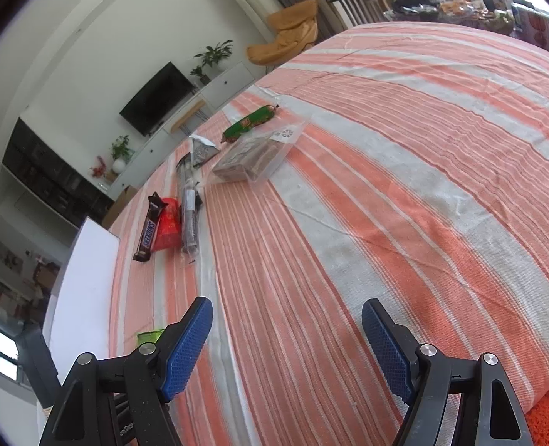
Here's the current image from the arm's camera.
Find the distance between the surface at (207,103) and the camera. In centimetres, please. No need to be exact.

248 cm

I'd like to know the distance between the surface at (86,278) and the surface at (233,414). In centimetres, please. No need to be exact.

38 cm

Can you tell how far the surface at (215,419) is from the camera? In centimetres, please. No need to be exact.

12 cm

Is it more than 6 cm from the camera to the surface at (334,399)?

yes

Which is nearer to the camera, would you say: the surface at (255,74) or the surface at (233,414)?

the surface at (233,414)

Compare the surface at (86,278) with the surface at (198,233): which one is closer to the camera?

the surface at (198,233)

